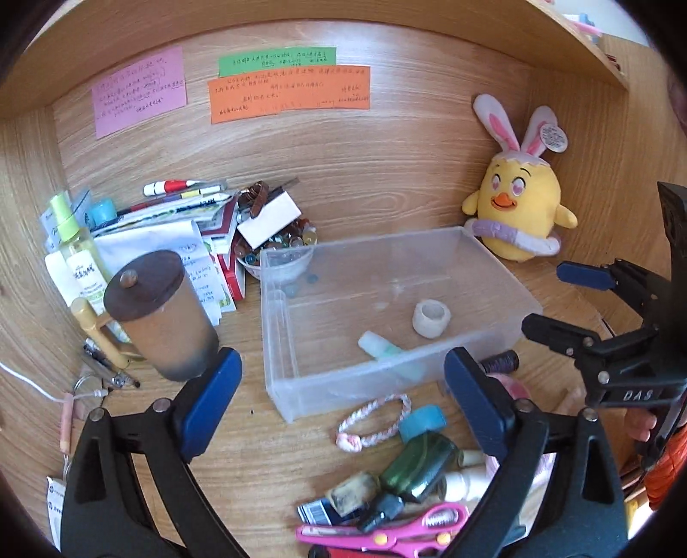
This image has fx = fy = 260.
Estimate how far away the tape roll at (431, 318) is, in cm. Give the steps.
Actual size ≈ 4.3 cm
Edges: (421, 336), (439, 301)
Size in the image = √((439 − 421)² + (336 − 301)²) = 39 px
Depth = focal length × actual size ÷ size in the image = 260 × 4.3 ÷ 39 = 28.7 cm
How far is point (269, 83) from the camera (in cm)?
25.2
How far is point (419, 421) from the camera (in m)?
0.176
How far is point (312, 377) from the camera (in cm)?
16.7
